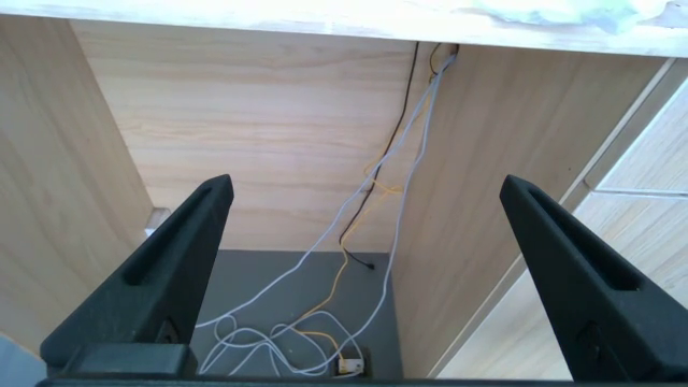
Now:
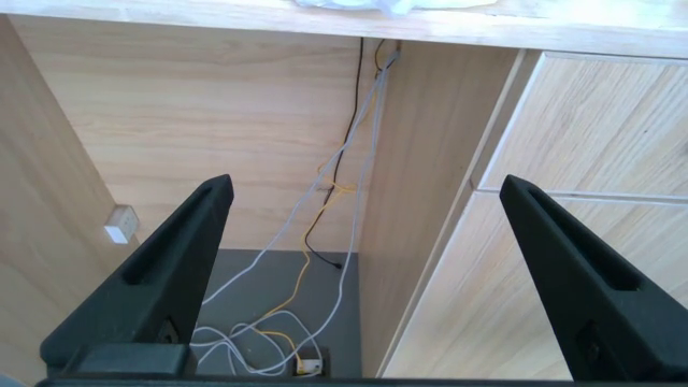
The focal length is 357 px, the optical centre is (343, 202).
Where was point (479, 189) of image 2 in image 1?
[597, 190]
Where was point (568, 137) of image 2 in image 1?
out of view
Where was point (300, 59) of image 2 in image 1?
[354, 63]
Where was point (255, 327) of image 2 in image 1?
[294, 327]
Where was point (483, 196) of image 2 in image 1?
[598, 196]
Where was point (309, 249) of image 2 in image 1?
[344, 250]
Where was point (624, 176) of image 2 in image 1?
out of view
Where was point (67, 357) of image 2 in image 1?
on the gripper
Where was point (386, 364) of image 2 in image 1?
[444, 364]
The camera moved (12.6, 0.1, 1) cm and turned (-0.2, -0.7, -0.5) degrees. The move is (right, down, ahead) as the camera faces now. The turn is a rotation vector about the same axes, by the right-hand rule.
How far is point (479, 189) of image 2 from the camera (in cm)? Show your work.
In image 1: (597, 190)
Lens distortion: small
Without the rotation = (597, 190) rotated by (0.2, 0.7, 0.5) degrees = (604, 191)
Disparity in x = 604 − 479 = 125 px
Pixels from centre = 604 − 343 = 261 px
Depth = (focal length × move right − pixels from centre × move ahead) ÷ disparity = (357 × 12.6 − 261 × 1) ÷ 125 = (4498.2 − 261) ÷ 125 = 4237.2 ÷ 125 = 33.9 cm
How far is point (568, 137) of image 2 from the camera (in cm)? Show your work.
In image 1: out of view, so can't triangulate
Estimated depth ≈ 29.7 cm
